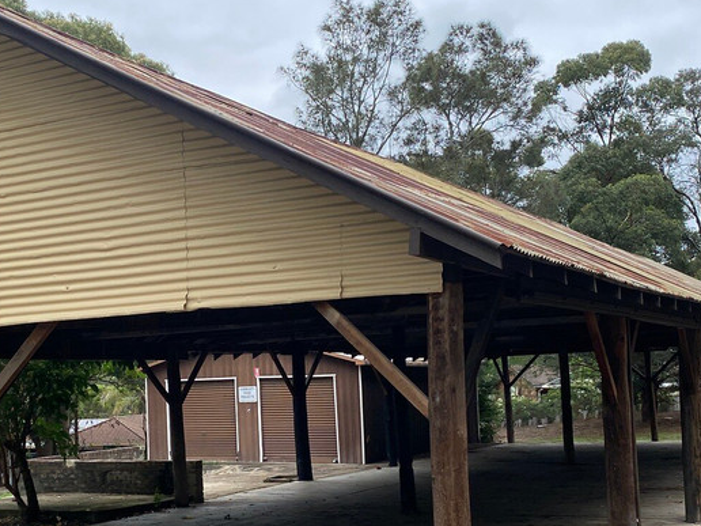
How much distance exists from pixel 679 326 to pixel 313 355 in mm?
13294

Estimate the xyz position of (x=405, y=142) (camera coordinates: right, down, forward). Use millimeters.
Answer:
(2008, -4557, 38936)

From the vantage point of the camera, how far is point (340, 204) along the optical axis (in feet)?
19.6

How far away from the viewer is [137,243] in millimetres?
6616

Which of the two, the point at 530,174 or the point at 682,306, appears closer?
the point at 682,306

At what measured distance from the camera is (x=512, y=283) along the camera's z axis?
277 inches

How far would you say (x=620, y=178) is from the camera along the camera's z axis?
38.4 meters

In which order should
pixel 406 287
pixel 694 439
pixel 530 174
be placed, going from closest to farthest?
1. pixel 406 287
2. pixel 694 439
3. pixel 530 174

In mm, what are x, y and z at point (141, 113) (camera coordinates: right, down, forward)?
(-1422, -1013, 6728)

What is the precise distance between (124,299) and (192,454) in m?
21.1

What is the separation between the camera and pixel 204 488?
19.6m

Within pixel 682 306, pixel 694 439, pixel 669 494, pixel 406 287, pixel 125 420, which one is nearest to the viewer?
pixel 406 287

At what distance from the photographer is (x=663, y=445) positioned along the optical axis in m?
26.8

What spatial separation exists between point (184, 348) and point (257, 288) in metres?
9.85

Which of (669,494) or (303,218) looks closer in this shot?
(303,218)

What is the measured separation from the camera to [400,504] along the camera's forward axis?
15.5 m

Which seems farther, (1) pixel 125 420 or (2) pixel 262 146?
(1) pixel 125 420

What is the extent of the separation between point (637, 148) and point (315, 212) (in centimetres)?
3478

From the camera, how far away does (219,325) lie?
1003 cm

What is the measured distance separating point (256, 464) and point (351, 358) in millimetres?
3857

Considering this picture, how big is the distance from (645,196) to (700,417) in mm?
25295

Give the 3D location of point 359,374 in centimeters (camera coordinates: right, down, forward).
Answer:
(20, 280, 2482)

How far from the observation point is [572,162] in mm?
39051
